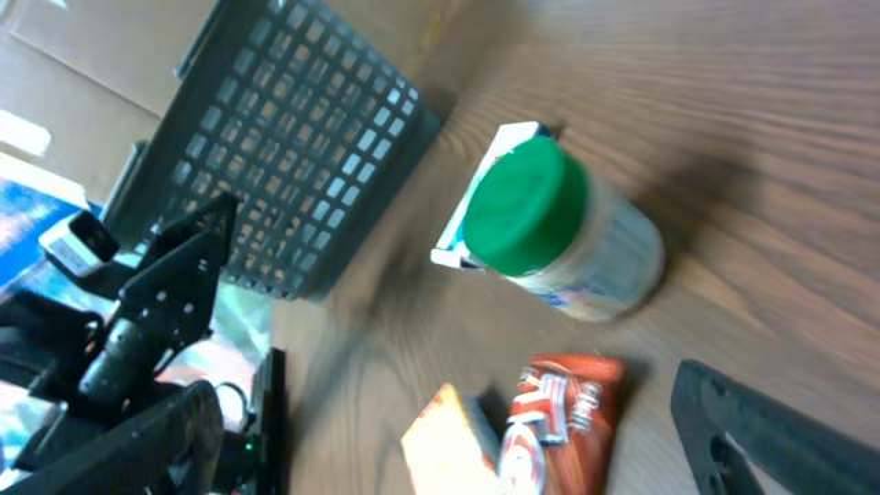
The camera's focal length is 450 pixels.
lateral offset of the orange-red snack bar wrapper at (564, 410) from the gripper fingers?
I need to move sideways to line up with the orange-red snack bar wrapper at (564, 410), and the move is 0.06 m right.
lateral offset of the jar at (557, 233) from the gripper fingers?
I need to move sideways to line up with the jar at (557, 233), and the move is 0.05 m right.
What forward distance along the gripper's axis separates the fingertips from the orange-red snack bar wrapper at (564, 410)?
Looking down the gripper's axis, the fingertips are behind the orange-red snack bar wrapper at (564, 410) by 0.09 m.
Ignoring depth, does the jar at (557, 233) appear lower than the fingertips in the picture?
No.
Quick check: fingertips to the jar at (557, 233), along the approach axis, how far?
Moving straight along its axis, the tool tip reaches the level of the jar at (557, 233) after 0.10 m.
